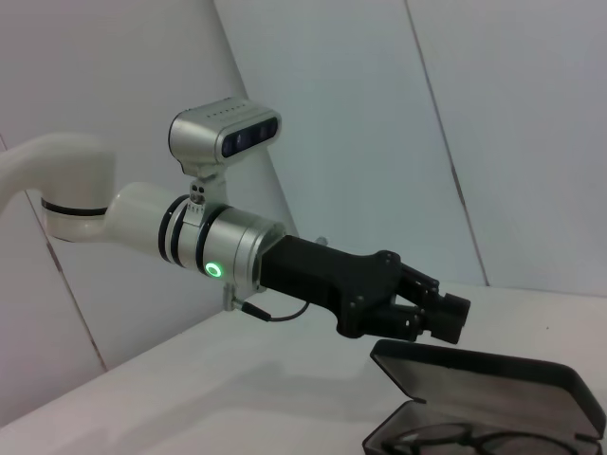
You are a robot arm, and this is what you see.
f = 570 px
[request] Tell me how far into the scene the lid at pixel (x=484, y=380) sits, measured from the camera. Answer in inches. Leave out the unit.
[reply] 15
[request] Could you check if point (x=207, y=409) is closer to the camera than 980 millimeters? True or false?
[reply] true
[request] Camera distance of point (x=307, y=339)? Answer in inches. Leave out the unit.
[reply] 29
